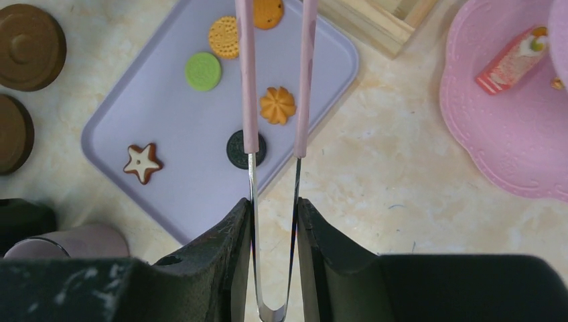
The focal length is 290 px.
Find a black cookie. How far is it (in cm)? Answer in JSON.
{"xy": [237, 155], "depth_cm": 33.5}
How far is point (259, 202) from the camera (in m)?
0.35
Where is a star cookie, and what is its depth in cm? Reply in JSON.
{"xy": [143, 164], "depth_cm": 34.7}
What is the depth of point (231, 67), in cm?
34.7
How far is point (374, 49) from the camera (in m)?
0.33
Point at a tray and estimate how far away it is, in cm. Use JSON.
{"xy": [153, 110], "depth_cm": 35.7}
